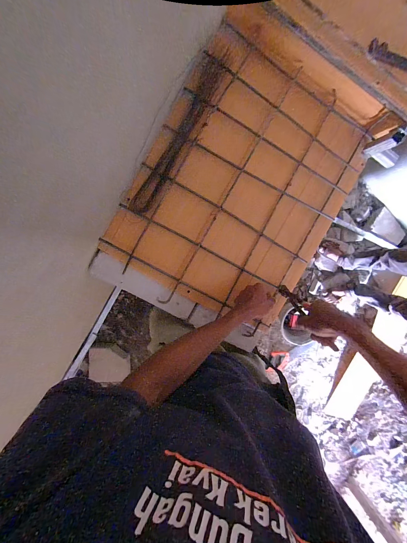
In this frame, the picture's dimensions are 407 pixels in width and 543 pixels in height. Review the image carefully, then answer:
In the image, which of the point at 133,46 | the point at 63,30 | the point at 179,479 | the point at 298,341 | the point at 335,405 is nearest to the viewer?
the point at 179,479

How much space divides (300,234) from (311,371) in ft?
4.430

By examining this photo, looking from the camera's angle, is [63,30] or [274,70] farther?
[274,70]

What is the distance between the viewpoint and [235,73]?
60.7 cm

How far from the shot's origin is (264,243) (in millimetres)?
675

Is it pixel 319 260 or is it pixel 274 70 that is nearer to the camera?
pixel 274 70

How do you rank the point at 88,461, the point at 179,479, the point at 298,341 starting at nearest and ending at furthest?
1. the point at 179,479
2. the point at 88,461
3. the point at 298,341

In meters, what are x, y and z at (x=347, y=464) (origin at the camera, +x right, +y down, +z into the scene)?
(1.103, 1.477, 1.838)

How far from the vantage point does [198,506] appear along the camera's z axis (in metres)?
0.195

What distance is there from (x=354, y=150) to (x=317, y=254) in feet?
2.847

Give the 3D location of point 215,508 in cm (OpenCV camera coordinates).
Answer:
(1.0, 19.6, 19.8)

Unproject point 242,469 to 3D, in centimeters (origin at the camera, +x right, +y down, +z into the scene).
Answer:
(5.4, 27.2, 32.9)

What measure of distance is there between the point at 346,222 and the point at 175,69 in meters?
1.395

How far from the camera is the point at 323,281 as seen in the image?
1.545 meters

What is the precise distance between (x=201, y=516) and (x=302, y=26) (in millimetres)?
869

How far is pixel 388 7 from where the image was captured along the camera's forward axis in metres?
0.610

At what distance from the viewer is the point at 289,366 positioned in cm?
159.5

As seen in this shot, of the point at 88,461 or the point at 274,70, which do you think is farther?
the point at 274,70

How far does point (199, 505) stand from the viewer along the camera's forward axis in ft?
0.643

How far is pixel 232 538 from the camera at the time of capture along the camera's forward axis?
18.2 centimetres

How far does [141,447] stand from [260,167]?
0.654m

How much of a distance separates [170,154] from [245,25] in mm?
367

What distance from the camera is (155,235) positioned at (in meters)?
0.635
